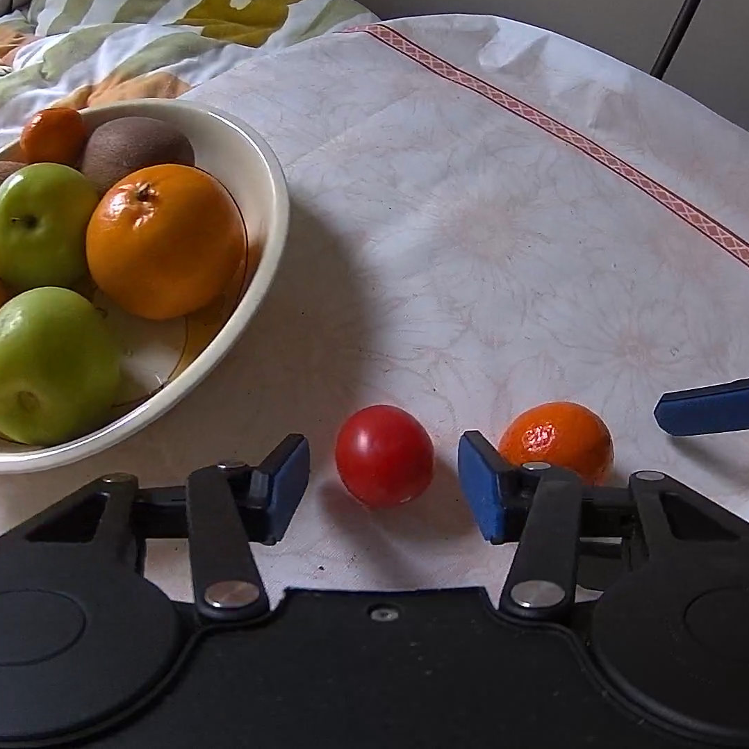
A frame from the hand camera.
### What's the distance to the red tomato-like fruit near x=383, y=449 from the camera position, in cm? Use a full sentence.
The estimated depth of the red tomato-like fruit near x=383, y=449 from the camera is 15.0 centimetres.

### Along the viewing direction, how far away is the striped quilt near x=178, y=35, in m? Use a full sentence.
The estimated depth of the striped quilt near x=178, y=35 from the camera is 0.634 metres.

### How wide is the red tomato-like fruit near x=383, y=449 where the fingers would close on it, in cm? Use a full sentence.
For the red tomato-like fruit near x=383, y=449, the width is 3.0 centimetres.

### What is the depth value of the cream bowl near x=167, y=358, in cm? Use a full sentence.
The cream bowl near x=167, y=358 appears at a camera distance of 18.8 centimetres.

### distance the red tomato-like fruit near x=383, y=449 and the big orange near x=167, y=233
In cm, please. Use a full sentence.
The segment joining the red tomato-like fruit near x=383, y=449 and the big orange near x=167, y=233 has a length of 10.2 centimetres.

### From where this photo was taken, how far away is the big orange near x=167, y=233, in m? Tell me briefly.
The big orange near x=167, y=233 sits 0.165 metres from the camera.

